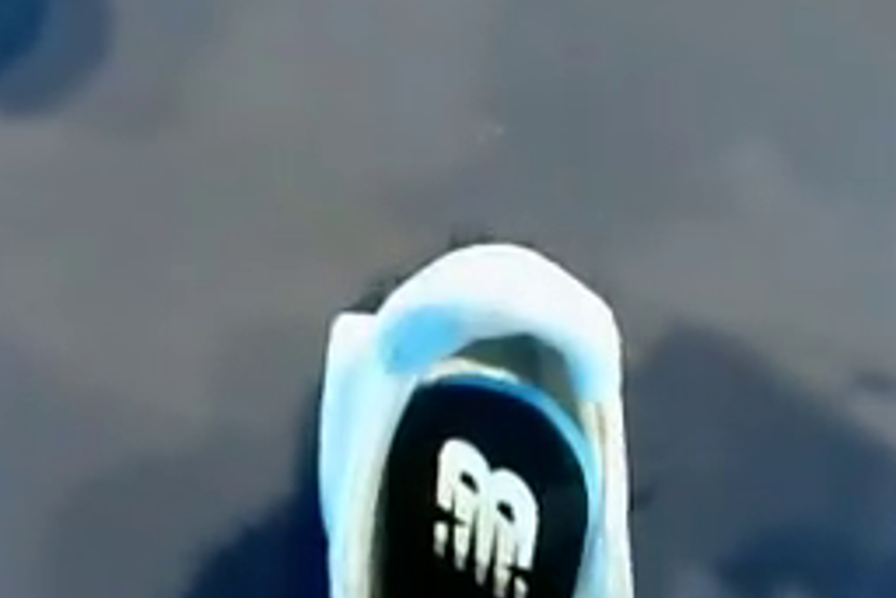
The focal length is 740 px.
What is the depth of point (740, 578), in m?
0.287
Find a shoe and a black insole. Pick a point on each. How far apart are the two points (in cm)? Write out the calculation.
Shoe: at (470, 396), depth ≈ 17.3 cm
Black insole: at (481, 519), depth ≈ 17.8 cm
Gap across the image ≈ 3.0 cm
Depth gap = 17.8 − 17.3 = 0.5 cm
Total distance = √(gap across the image² + depth gap²) = √(3.0² + 0.5²) = 3.0 cm
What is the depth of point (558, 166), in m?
0.281
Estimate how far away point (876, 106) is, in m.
0.320
